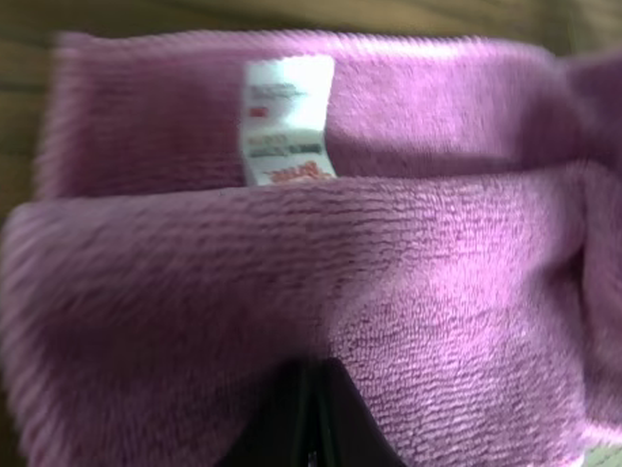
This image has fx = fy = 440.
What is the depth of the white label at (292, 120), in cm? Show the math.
Actual size ≈ 2.0 cm
Edge pixels: (240, 121), (324, 120)
Apparent size = √((324 - 240)² + (121 - 120)²) = 84 px
Depth = focal length · actual size / apparent size = 440 · 2.0 / 84 = 10.5 cm
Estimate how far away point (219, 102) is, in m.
0.09
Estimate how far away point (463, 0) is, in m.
0.13
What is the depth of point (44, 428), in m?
0.07
